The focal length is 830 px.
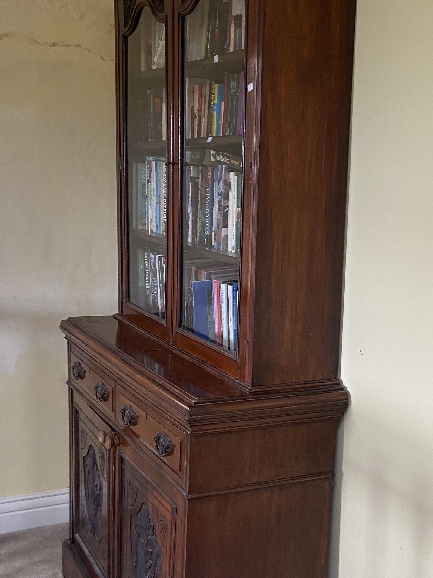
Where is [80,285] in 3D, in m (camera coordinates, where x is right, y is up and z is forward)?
(-0.51, 0.01, 3.22)

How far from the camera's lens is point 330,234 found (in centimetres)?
190

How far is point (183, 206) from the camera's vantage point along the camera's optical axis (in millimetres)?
2180

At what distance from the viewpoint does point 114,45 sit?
112 inches

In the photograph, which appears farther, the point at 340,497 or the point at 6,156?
the point at 6,156

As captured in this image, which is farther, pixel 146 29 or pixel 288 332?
pixel 146 29

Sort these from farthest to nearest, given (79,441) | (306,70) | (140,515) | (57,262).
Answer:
(57,262), (79,441), (140,515), (306,70)

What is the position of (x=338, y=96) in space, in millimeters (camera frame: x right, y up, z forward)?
(274, 428, 1861)

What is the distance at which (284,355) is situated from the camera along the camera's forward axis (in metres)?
1.88

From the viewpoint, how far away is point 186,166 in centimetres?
216

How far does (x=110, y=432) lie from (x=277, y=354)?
667 millimetres

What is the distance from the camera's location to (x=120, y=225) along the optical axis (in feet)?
8.89

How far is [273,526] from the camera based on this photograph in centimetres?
192

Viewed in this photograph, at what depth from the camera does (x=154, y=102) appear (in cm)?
239

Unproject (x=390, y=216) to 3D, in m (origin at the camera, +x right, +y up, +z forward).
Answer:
(0.38, 0.16, 1.78)

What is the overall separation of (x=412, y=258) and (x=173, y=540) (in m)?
0.84

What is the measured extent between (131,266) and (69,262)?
610 millimetres

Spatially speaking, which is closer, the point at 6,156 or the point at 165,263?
the point at 165,263

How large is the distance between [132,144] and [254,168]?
2.93 feet

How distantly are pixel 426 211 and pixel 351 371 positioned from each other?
45cm

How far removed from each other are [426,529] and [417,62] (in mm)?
960

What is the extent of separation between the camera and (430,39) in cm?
165

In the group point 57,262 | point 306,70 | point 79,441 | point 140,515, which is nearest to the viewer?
point 306,70
